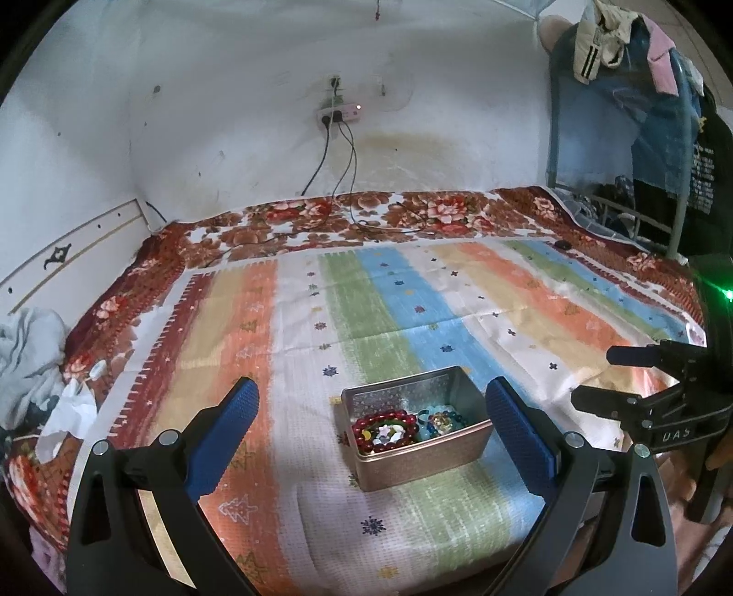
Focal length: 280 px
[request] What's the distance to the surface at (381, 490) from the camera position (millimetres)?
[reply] 243 mm
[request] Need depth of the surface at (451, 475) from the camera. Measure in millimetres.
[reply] 252 mm
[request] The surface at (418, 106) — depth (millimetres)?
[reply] 1023 mm
